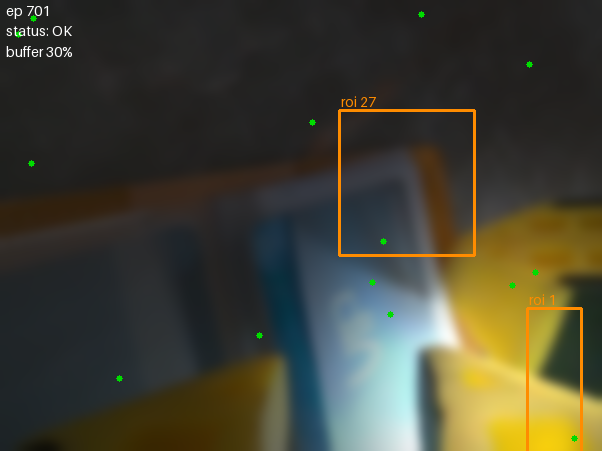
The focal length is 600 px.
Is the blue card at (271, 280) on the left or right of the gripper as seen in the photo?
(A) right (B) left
(B)
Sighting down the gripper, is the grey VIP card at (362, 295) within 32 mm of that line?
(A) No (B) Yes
(B)
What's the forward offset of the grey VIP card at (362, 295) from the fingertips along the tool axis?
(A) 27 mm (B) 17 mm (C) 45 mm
(C)
